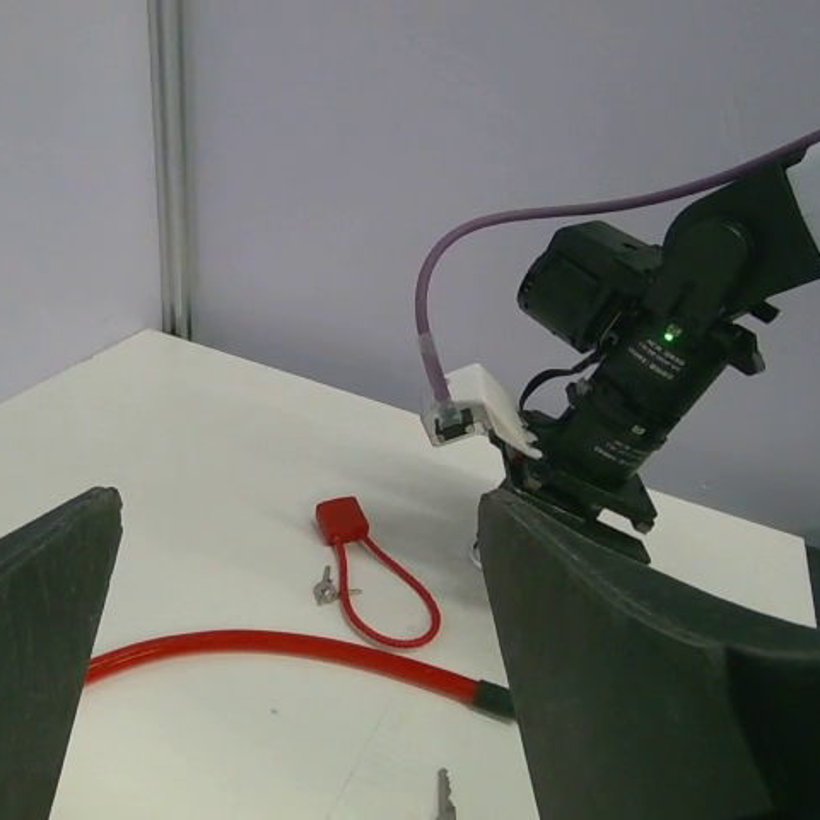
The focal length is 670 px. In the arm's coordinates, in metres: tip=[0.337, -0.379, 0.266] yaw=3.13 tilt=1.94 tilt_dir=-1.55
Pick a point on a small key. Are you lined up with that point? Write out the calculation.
Small key: at (443, 795)
Where the gripper would land if lowered vertically: below the picture
Offset right in the picture ≈ 0.094 m
Offset up in the picture ≈ 0.086 m
Picture right, in the arm's axes = (cos(yaw), sin(yaw)) = (cos(3.13), sin(3.13)) = (-1.000, 0.012)
Picture up, in the arm's axes = (-sin(yaw), cos(yaw)) = (-0.012, -1.000)
Move = offset right × picture right + offset up × picture up = 0.094 × (-1.000, 0.012) + 0.086 × (-0.012, -1.000) = (-0.095, -0.085) m
Goal = tip + move = (0.337, -0.379) + (-0.095, -0.085) = (0.242, -0.464) m
Length of the move = √((-0.095)² + (-0.085)²) = 0.127 m
Lined up (within 0.02 m)? 0.127 ≥ 0.02, so no
